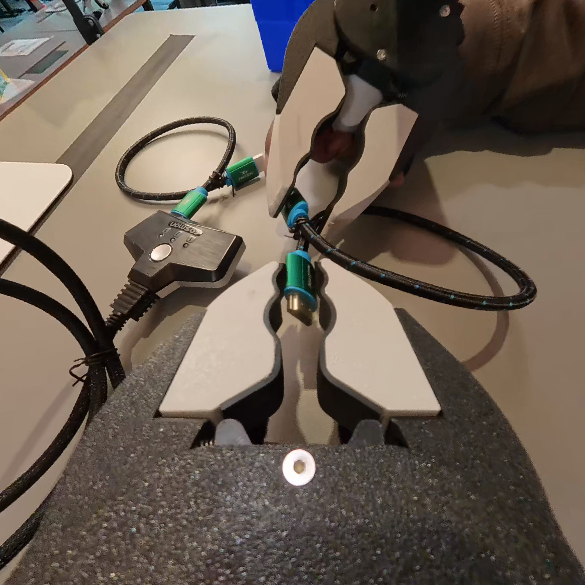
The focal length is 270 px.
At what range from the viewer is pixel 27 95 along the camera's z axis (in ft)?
4.15

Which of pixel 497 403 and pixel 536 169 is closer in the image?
pixel 497 403

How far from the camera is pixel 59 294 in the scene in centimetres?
21.9

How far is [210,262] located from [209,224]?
73 millimetres

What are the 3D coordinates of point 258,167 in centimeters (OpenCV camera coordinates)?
(-3.2, -11.9, 25.2)

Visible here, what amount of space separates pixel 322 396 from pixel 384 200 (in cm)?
19.7

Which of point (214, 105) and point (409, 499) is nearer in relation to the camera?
point (409, 499)

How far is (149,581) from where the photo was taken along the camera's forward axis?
0.04m

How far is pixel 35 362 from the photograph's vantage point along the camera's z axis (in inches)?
7.59

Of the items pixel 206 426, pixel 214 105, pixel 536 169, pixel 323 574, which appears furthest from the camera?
pixel 214 105

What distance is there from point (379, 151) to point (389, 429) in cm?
15.0

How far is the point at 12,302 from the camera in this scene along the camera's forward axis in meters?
0.22

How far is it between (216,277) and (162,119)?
0.28 meters

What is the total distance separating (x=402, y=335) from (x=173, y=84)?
456 millimetres

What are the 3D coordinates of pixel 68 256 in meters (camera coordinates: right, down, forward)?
(-0.192, -0.031, 0.237)

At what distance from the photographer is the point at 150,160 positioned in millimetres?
289

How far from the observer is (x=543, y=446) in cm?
13.6

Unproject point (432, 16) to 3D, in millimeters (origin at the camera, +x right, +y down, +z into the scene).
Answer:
(76, -151, 140)

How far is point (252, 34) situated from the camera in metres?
0.42

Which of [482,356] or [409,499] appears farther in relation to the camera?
[482,356]

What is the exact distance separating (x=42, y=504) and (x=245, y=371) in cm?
15.4

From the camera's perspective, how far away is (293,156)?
15.2 centimetres

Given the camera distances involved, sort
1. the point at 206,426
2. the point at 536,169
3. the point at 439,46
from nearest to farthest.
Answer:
the point at 206,426, the point at 439,46, the point at 536,169
